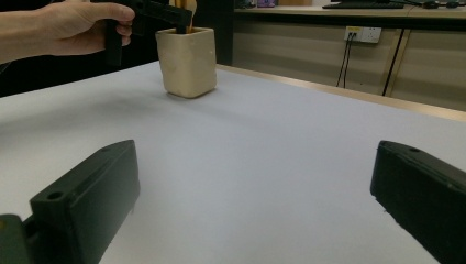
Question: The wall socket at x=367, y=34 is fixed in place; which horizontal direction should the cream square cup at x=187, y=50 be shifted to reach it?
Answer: right

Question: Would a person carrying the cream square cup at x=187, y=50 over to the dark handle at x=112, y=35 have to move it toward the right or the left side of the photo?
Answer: left

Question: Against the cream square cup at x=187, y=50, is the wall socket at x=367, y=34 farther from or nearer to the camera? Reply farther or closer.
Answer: farther

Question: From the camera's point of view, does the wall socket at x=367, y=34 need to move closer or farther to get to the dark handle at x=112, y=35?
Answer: closer

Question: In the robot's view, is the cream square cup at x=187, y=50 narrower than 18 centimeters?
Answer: Yes.

